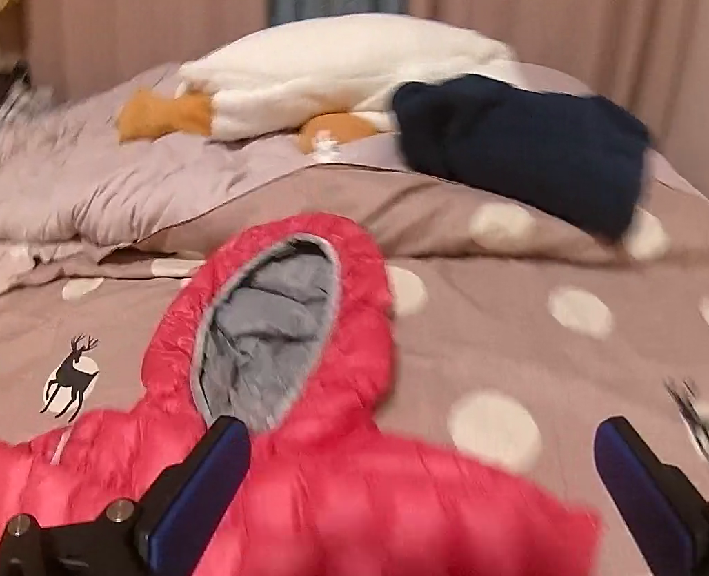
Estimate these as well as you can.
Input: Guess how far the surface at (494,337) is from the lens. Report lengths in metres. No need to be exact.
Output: I'd say 0.34 m.
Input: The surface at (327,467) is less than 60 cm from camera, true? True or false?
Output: True
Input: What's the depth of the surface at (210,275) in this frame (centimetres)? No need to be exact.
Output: I'd say 35 cm.
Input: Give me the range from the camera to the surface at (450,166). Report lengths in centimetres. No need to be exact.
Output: 42 cm.
